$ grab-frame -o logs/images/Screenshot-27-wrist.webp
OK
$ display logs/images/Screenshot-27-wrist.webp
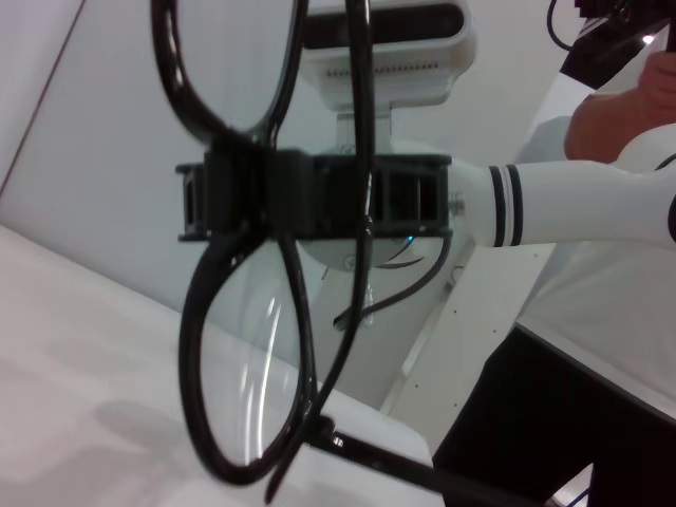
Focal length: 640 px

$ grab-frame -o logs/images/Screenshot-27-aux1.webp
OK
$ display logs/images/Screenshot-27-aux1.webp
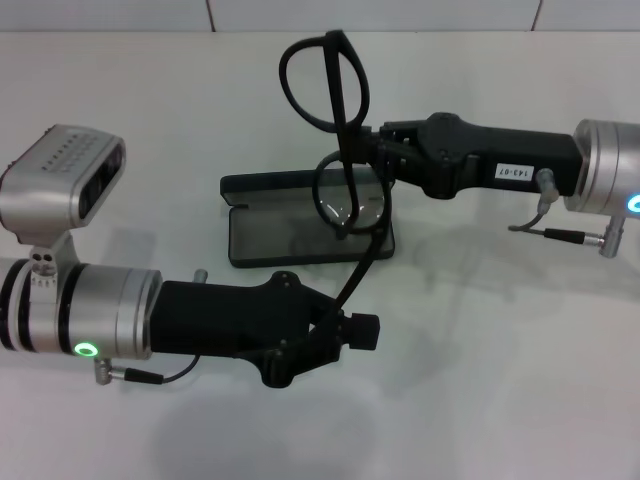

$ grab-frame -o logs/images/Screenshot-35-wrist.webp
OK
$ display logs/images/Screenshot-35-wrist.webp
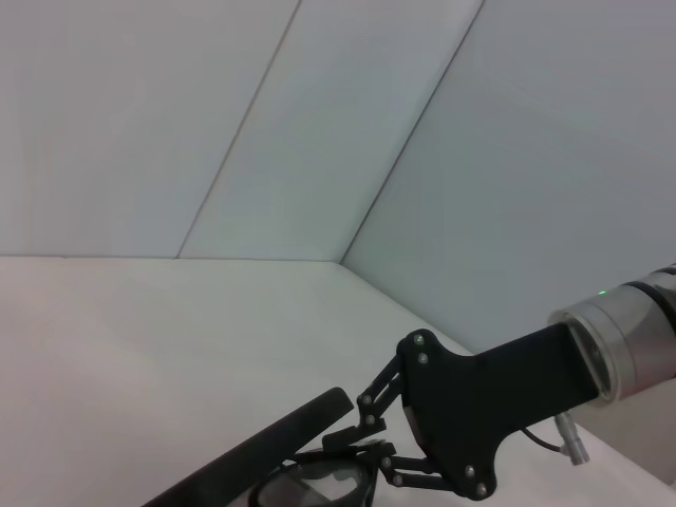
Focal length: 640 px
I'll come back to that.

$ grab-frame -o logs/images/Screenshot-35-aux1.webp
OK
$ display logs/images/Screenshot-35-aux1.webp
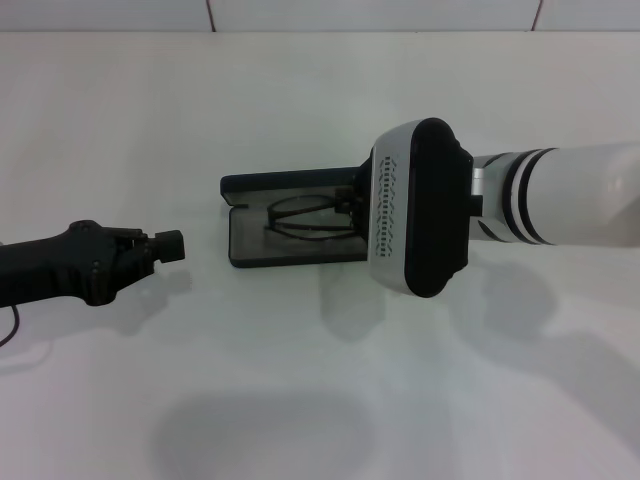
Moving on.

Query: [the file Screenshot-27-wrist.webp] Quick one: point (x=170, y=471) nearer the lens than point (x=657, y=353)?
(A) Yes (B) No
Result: A
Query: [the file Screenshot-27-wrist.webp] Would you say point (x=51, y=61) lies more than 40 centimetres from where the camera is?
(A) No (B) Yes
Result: B
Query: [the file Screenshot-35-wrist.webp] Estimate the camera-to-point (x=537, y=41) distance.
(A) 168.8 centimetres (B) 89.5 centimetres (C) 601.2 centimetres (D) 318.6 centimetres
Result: B
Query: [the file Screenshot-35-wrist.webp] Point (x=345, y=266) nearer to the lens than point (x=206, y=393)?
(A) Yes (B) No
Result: B
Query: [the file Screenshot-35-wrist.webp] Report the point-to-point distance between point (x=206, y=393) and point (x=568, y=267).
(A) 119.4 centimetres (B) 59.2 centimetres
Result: B
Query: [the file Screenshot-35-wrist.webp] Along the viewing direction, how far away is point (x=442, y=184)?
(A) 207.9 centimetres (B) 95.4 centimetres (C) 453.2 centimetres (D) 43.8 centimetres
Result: B
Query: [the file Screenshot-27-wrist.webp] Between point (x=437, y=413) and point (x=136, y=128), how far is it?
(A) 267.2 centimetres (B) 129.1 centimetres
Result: B
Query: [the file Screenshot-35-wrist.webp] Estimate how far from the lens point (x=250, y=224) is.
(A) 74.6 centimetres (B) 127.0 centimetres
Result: A
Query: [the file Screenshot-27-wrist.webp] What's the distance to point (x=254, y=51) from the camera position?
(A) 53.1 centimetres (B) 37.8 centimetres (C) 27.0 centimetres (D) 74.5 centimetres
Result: D
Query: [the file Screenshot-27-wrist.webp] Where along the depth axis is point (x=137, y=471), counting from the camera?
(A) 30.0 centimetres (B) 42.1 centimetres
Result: B
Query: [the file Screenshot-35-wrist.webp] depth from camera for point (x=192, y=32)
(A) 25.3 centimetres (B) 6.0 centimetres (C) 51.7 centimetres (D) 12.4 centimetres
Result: C
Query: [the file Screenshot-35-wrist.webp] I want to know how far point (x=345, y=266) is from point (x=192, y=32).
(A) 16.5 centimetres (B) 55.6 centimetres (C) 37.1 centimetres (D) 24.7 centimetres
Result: B
